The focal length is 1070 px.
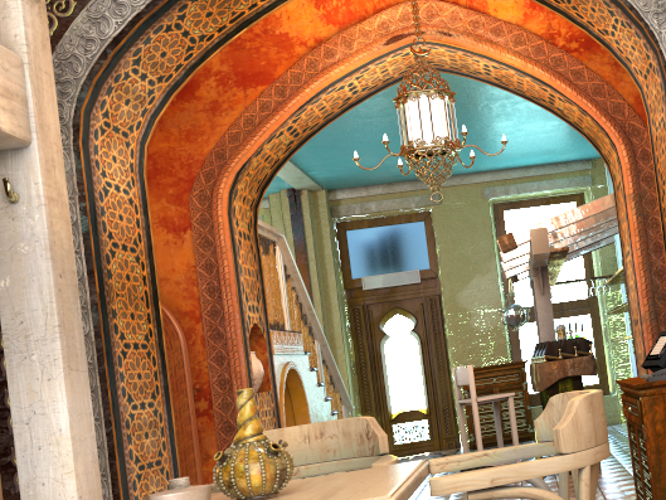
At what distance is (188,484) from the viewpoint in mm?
3332

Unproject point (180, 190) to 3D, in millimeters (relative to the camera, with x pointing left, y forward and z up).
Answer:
(1271, 10520, 512)

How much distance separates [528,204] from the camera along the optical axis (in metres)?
17.9

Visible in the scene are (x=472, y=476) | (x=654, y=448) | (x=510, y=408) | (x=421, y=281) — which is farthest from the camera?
(x=421, y=281)

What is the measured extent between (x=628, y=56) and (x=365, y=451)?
4.25m

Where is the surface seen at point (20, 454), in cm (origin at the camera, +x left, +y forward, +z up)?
(118, 494, -84)

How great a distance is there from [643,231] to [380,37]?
299 centimetres

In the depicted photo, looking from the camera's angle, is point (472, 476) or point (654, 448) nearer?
point (472, 476)

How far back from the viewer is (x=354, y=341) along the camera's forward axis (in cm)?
1809

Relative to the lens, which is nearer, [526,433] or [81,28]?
[81,28]

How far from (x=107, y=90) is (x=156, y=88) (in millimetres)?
627

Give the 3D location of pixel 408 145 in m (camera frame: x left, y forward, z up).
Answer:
(-0.59, 9.02, 0.85)

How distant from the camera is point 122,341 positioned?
748 cm

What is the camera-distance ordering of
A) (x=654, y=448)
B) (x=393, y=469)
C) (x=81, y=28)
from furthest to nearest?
(x=81, y=28)
(x=654, y=448)
(x=393, y=469)

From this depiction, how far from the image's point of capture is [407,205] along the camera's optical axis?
18.0 m

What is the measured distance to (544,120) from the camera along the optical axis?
1439 cm

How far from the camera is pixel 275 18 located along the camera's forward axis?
10388 millimetres

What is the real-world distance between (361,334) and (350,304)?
0.53 m

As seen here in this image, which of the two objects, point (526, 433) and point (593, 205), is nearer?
point (593, 205)

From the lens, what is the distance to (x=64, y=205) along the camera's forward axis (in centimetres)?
523

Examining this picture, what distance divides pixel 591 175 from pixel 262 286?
7991mm

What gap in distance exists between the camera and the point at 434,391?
17.9m

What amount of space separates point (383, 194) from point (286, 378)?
6.27 m
